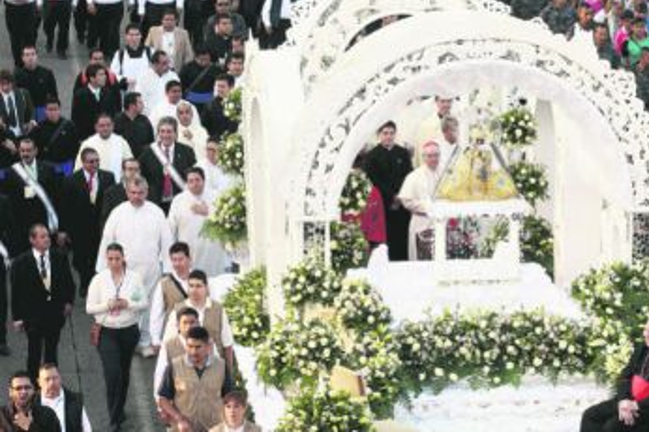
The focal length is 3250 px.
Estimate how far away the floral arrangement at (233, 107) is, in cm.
3145.3
